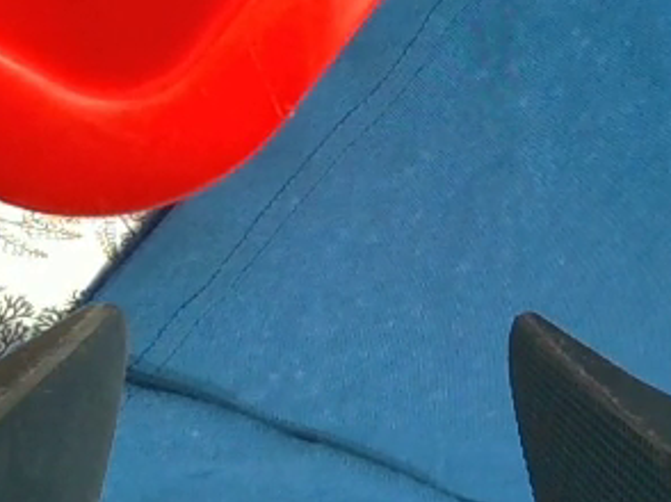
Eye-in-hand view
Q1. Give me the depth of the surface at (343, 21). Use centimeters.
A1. 8.4 cm, roughly.

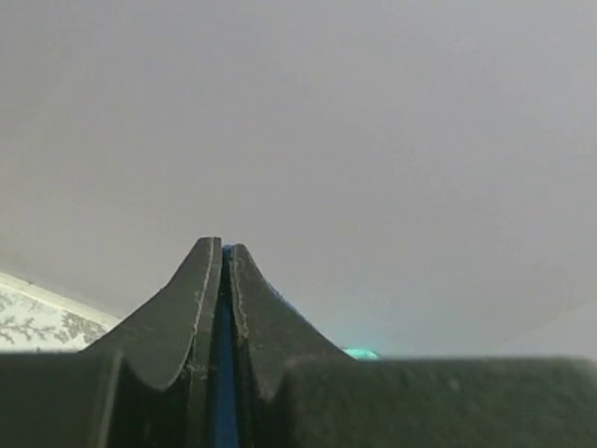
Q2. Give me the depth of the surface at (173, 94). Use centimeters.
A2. 59.9 cm, roughly.

